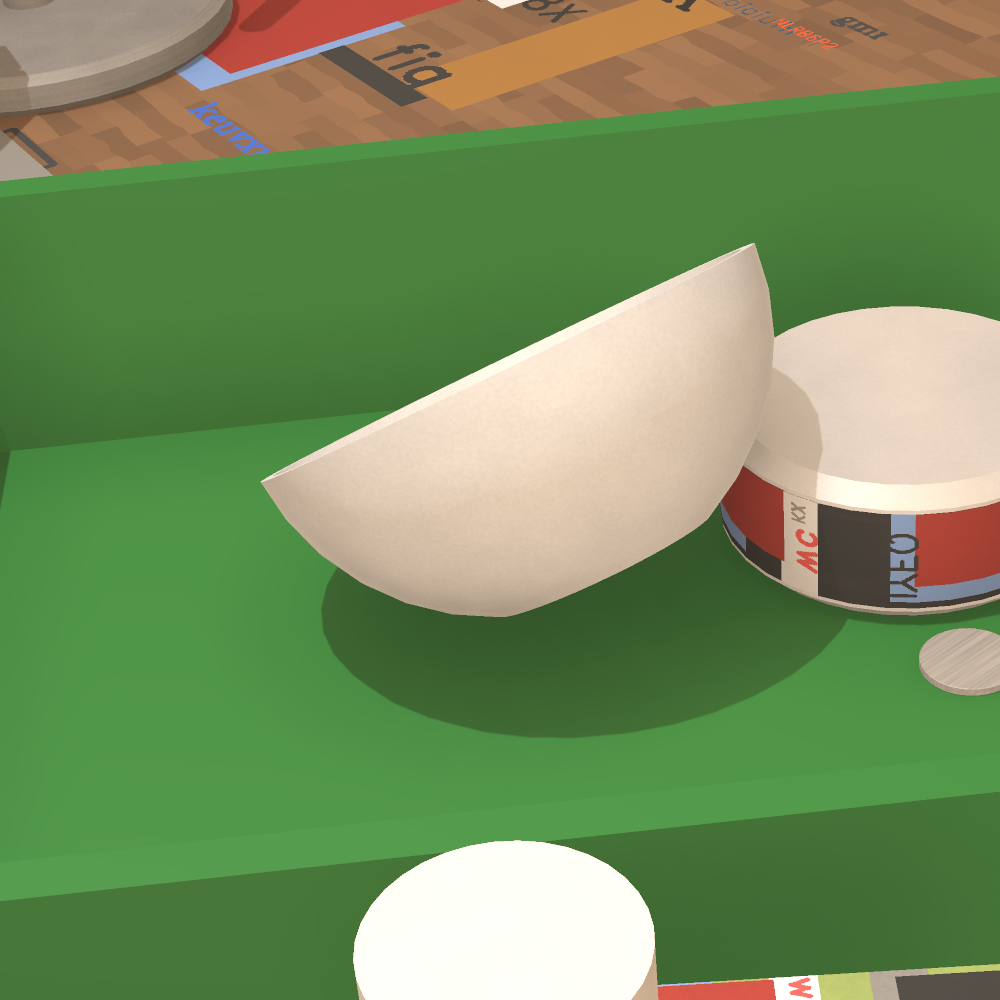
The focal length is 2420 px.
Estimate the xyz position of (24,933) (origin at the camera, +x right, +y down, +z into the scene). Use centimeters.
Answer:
(-7.5, 6.9, 38.3)

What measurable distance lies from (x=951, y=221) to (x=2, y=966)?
0.328 m

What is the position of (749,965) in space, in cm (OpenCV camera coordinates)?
(4.1, 7.7, 39.8)

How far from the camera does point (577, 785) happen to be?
0.500 m

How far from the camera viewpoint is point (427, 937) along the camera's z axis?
241 millimetres

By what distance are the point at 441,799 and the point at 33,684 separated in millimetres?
104

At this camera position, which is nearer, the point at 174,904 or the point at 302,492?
the point at 174,904

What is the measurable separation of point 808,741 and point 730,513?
2.73 inches

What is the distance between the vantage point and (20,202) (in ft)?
1.929

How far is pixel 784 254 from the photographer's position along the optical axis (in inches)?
24.06

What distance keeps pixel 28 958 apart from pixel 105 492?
234 mm

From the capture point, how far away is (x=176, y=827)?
49.9 cm

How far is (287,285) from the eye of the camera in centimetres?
60.6

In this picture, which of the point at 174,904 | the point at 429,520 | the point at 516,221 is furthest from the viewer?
the point at 516,221

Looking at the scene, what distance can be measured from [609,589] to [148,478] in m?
0.129

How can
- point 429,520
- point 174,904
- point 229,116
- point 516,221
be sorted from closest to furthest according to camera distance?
point 174,904
point 429,520
point 516,221
point 229,116

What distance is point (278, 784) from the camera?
1.667 ft

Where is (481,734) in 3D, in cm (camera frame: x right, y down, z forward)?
(-0.4, 5.0, 51.6)

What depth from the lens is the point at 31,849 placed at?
497 millimetres

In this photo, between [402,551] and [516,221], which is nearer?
[402,551]

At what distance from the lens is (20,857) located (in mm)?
495

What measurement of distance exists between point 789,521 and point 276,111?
0.324 m
